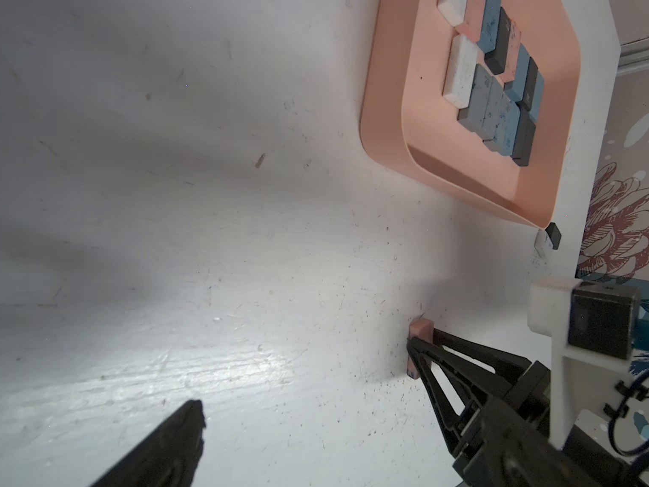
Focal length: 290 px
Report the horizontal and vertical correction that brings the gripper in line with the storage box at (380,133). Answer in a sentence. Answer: That's 2 cm right and 7 cm up.
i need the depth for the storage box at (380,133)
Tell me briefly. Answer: About 17 cm from the camera.
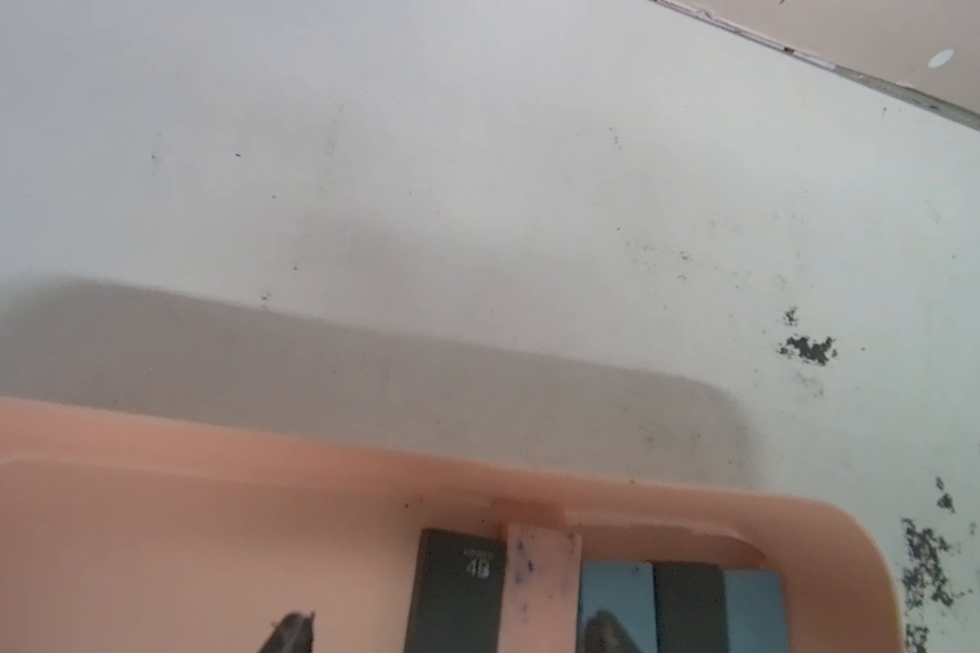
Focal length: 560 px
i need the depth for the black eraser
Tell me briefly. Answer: About 15 cm from the camera.
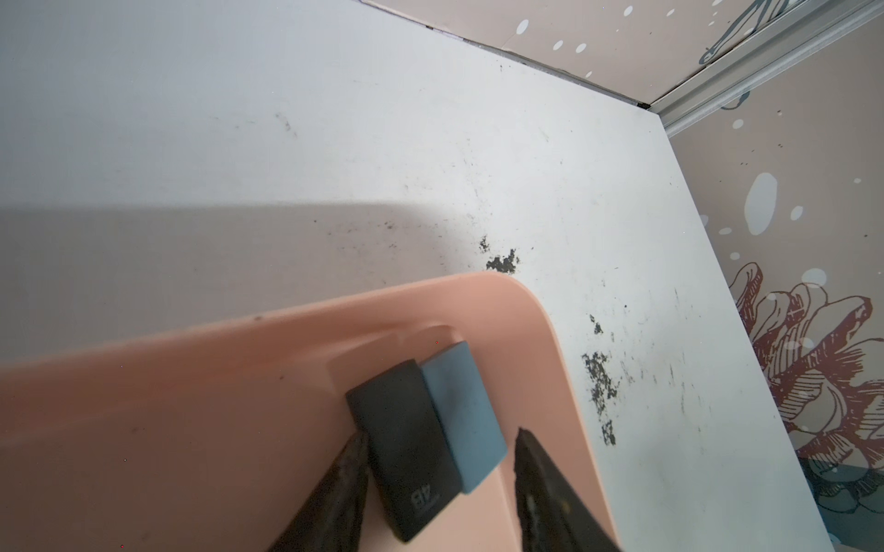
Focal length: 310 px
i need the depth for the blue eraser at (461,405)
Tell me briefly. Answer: About 11 cm from the camera.
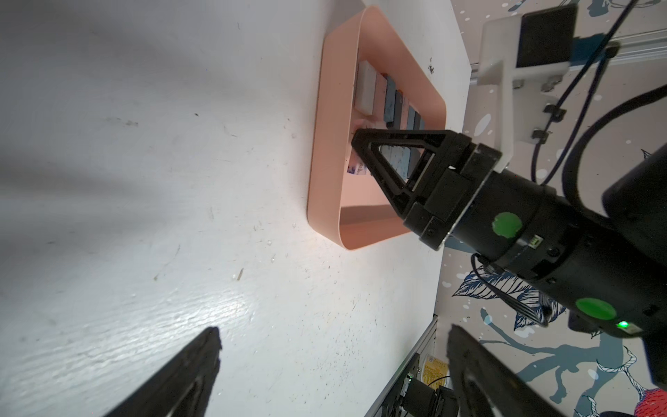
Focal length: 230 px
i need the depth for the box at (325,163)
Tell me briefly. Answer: About 20 cm from the camera.
